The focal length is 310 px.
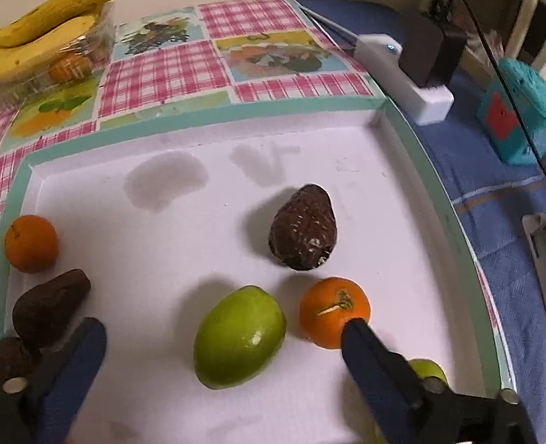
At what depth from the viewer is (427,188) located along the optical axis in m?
0.193

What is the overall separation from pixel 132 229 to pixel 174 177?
4.7 cm

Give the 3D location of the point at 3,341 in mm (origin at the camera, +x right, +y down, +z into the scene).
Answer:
(-149, 67, 115)

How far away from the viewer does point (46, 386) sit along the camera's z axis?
0.184 feet

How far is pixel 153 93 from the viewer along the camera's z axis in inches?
9.70

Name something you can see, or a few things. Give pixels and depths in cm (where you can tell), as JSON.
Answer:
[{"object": "orange", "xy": [331, 308], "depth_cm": 13.7}, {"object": "white tray", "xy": [323, 141], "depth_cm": 22.7}, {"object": "teal box", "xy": [520, 116]}, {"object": "green fruit", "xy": [237, 335], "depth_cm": 12.6}]

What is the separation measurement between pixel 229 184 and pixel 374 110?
0.425 feet

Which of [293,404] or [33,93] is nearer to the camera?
[293,404]

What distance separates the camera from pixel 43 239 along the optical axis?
15.2 cm

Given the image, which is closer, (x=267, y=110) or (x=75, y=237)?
(x=75, y=237)

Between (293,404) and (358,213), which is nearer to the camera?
(293,404)

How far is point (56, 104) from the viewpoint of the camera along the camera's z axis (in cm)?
25.0

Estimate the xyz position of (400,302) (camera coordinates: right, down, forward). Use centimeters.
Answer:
(7.8, 4.7, 17.1)

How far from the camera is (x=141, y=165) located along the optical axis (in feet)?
0.683

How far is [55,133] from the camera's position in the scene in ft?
0.731

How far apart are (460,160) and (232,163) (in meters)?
0.197

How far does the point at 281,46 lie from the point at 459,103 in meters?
0.208

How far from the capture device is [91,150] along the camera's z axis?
0.198 m
